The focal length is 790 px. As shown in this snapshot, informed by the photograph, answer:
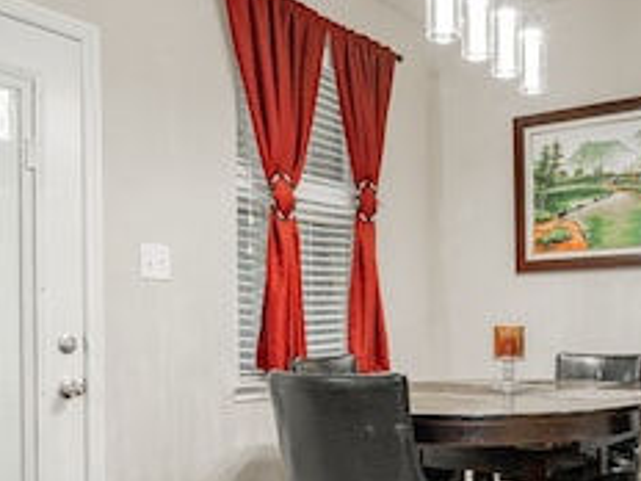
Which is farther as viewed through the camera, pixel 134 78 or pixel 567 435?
pixel 134 78

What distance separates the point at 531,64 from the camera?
2602mm

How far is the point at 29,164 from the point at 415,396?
1.41 meters

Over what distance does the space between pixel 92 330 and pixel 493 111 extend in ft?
7.87

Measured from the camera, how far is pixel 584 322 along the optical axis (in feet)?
12.3

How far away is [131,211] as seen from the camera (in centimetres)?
298

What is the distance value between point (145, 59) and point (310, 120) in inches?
29.8

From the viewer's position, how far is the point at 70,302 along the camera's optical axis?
9.04ft

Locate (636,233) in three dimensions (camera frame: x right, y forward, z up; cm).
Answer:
(152, 362, 4)

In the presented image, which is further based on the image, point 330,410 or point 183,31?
point 183,31

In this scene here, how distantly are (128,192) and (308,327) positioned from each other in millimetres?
1064

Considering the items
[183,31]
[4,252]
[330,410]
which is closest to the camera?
[330,410]

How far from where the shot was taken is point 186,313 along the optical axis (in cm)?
311

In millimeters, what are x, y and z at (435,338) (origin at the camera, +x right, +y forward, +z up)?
(642, 4260, -542)

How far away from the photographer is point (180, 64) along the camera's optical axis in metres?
3.21

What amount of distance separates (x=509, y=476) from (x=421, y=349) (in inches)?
76.0

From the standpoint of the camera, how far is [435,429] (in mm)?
1921

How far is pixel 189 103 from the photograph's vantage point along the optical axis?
3.22 meters

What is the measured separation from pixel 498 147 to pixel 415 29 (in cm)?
81

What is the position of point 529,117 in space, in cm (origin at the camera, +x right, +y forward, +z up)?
(109, 405, 62)

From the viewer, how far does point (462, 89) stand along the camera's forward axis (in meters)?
4.33

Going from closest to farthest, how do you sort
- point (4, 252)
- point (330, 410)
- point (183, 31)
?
point (330, 410) → point (4, 252) → point (183, 31)

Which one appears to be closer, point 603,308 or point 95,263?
point 95,263
